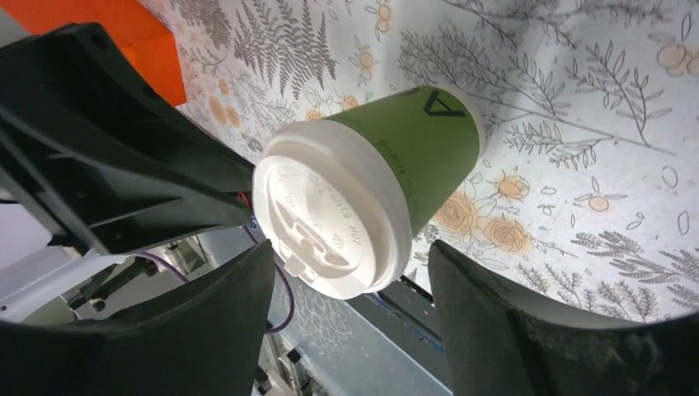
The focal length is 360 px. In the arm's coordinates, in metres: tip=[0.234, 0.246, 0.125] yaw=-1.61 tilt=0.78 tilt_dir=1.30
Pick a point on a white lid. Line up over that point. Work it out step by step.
White lid: at (330, 206)
Spot straight below the gripper: (428, 185)
Gap right in the picture ≈ -0.013 m
Gap up in the picture ≈ 0.015 m (measured in the arm's xy plane; from this camera angle, the point appears below the landing spot)
Picture right, in the arm's axes = (cos(yaw), sin(yaw)) = (cos(-1.61), sin(-1.61)) = (-0.039, -0.999)
Picture up, in the arm's axes = (-sin(yaw), cos(yaw)) = (0.999, -0.039)
Move = gap right × picture right + gap up × picture up = -0.013 × (-0.039, -0.999) + 0.015 × (0.999, -0.039) = (0.015, 0.012) m
Target = tip + move = (0.234, 0.246) + (0.015, 0.012) = (0.249, 0.258) m
Length of the move = √(0.015² + 0.012²) = 0.019 m
Lined up before the move (within 0.02 m)? 0.019 < 0.02, so yes
